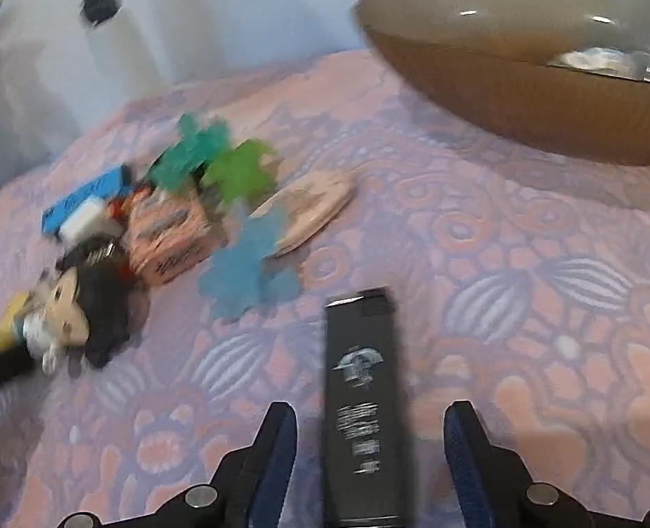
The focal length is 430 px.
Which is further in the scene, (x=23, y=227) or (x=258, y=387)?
(x=23, y=227)

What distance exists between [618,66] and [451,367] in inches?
10.12

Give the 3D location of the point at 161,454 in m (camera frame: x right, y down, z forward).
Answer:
(-0.061, 0.067, 0.135)

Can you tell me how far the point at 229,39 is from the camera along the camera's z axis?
390 millimetres

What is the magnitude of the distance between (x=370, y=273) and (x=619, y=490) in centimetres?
11.9

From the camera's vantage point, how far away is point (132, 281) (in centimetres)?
19.5

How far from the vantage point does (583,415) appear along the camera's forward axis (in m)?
0.106

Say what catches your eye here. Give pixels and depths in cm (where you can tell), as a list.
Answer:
- brown glass bowl [577, 71]
- doll [75, 324]: 16.0 cm
- black lighter [366, 417]: 11.7 cm

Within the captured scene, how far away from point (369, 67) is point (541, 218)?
0.202 metres

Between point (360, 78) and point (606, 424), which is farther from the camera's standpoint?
point (360, 78)

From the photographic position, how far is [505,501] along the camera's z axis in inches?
2.64

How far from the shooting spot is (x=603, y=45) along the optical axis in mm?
237

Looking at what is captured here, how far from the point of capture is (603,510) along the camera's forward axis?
85 mm

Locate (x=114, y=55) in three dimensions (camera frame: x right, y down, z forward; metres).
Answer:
(-0.187, -0.184, 0.310)

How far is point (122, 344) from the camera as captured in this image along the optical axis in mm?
178

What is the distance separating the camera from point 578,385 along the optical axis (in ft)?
0.369

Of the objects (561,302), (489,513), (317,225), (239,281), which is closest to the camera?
(489,513)

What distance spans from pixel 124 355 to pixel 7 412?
0.282 ft
